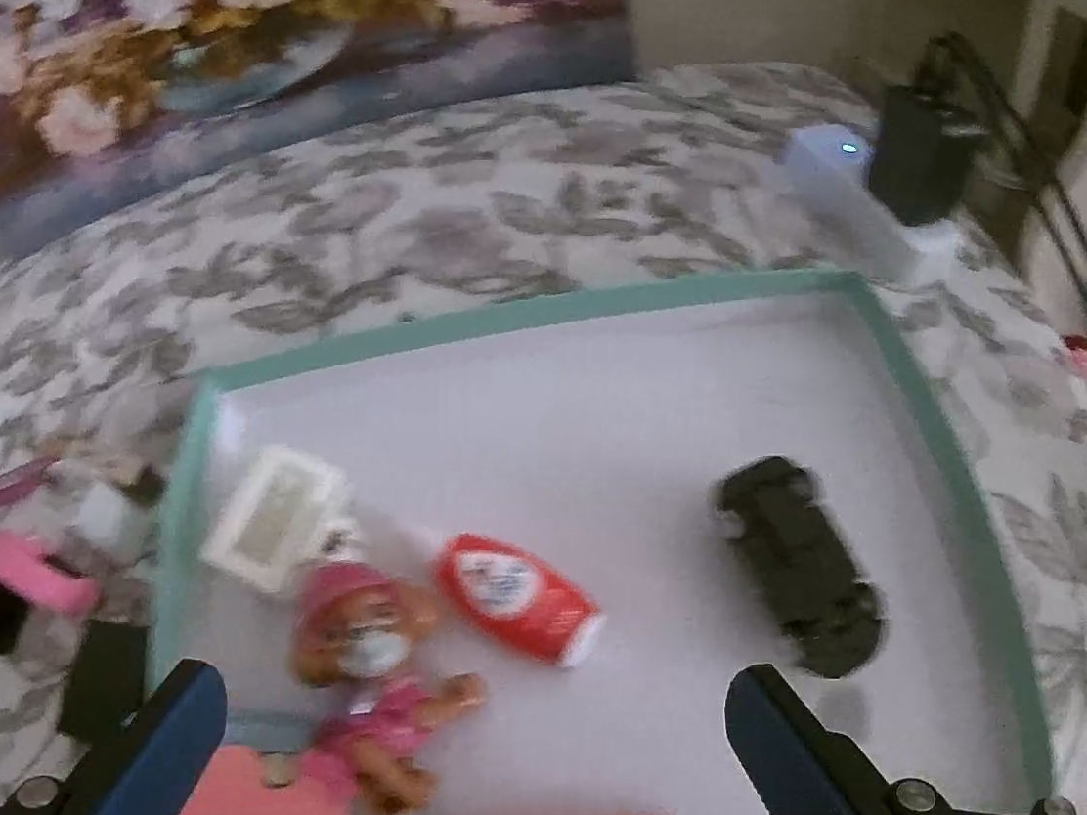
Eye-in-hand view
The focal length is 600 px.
In a top-bottom mirrored copy of this photo, which side shows the flower painting, right or left?
[1] left
[2] right
-> [1]
Turn this picture upside down. Is the red bottle at (x=500, y=586) then on the right or left of the flower painting?
[1] left
[2] right
-> [1]
A list sorted from nearest to farthest from the camera puts the flower painting before the red bottle at (x=500, y=586). Is that order wrong or correct?
[1] wrong
[2] correct
-> [1]
If a photographer sorted just the flower painting and the red bottle at (x=500, y=586) into near and far layers, would the flower painting go in the foreground or the background?
[1] the foreground
[2] the background
-> [2]
Which way, right or left, should the robot turn its wrist to bring the white holder at (x=826, y=163) to the middle of the picture?
[1] right
[2] left
-> [1]
